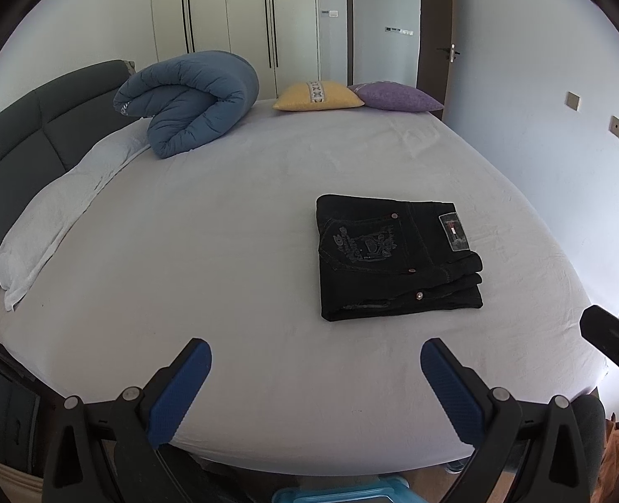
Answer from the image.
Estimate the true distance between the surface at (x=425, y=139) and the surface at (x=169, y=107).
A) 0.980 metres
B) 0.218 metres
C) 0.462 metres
A)
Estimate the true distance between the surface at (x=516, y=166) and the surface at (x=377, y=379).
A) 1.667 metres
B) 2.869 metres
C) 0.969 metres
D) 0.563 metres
A)
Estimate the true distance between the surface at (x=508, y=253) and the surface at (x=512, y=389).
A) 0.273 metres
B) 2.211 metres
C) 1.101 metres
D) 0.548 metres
A)
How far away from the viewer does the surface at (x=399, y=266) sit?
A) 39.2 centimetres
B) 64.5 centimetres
A)
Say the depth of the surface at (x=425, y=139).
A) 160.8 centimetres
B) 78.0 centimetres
B)
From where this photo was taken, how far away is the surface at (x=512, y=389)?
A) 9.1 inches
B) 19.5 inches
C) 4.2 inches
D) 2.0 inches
A)
